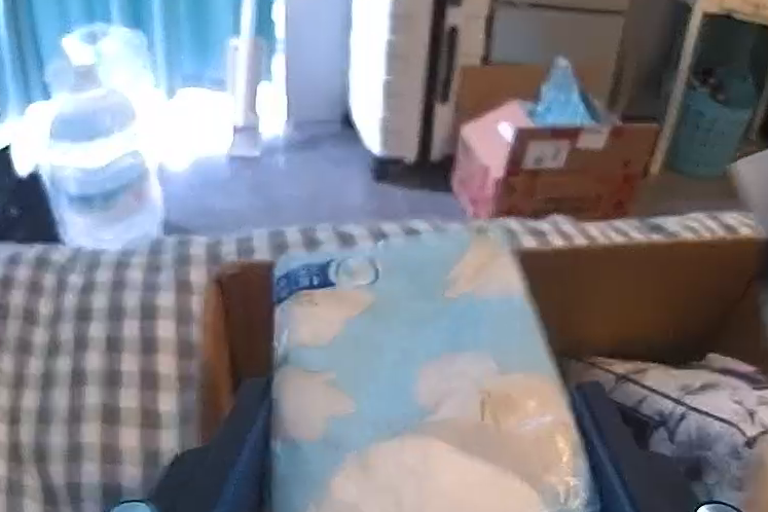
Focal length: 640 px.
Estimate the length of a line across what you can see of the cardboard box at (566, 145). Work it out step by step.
Actual size ≈ 49.1 cm
Edges: (458, 140), (653, 150)
Size in pixels = √((653 − 458)² + (150 − 140)²) = 195 px
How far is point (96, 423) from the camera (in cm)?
25.5
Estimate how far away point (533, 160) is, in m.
1.41
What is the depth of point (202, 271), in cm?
33.2
